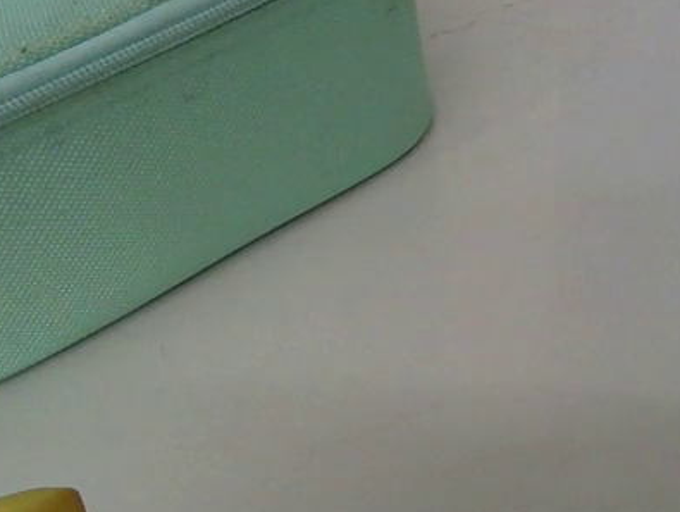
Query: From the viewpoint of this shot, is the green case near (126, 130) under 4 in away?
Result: no
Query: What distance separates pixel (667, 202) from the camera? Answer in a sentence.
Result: It's about 8.2 in away.
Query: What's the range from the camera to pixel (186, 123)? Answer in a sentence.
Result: It's about 7.6 in away.
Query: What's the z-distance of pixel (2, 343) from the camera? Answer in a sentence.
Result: I'd say 8.1 in.
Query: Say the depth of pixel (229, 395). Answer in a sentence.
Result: It's 7.7 in away.
